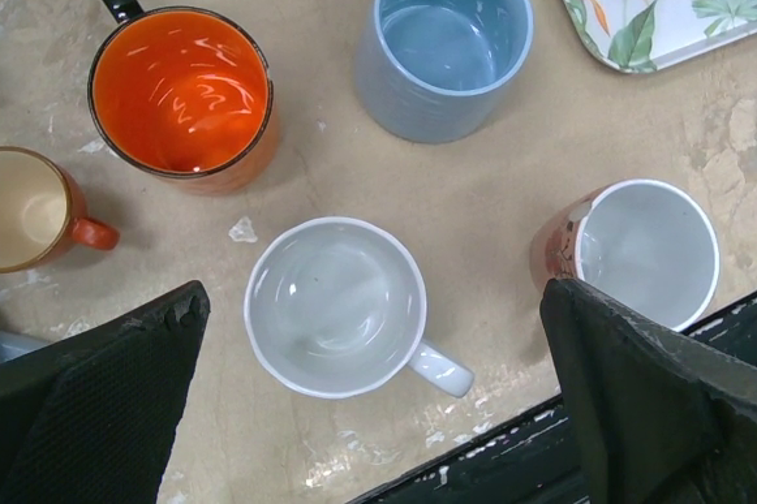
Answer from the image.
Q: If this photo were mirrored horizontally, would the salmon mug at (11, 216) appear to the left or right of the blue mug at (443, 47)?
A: right
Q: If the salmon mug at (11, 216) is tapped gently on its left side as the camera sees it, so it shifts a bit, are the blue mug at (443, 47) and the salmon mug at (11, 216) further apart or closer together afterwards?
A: closer together
